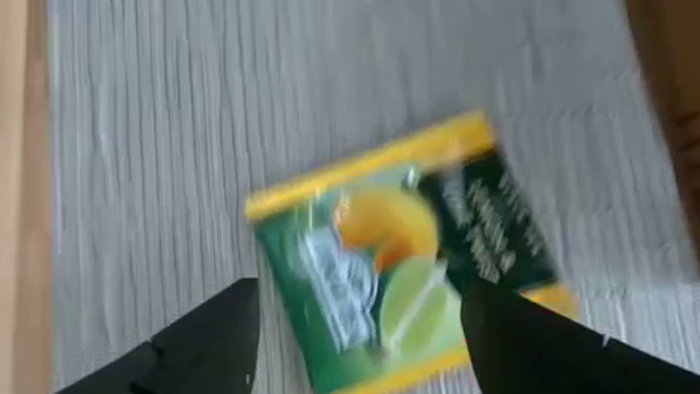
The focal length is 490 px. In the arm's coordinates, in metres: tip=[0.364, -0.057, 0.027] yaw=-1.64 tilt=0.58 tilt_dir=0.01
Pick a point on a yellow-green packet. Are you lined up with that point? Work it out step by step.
Yellow-green packet: pixel (407, 221)
Spot straight below the gripper: (367, 301)
Offset right in the image ~ 0.012 m
Offset up in the image ~ 0.022 m
Image right, in the arm's axes = (cos(yaw), sin(yaw)) = (cos(-1.64), sin(-1.64)) = (-0.069, -0.998)
Image up, in the arm's axes = (-sin(yaw), cos(yaw)) = (0.998, -0.069)
Move = offset right * image right + offset up * image up = 0.012 * (-0.069, -0.998) + 0.022 * (0.998, -0.069) = (0.021, -0.013) m
Goal = tip + move = (0.364, -0.057) + (0.021, -0.013) = (0.385, -0.070) m
Distance to move = sqrt(0.021**2 + (-0.013)**2) = 0.025 m
Lined up (within 0.02 m)? 0.025 >= 0.02, so no
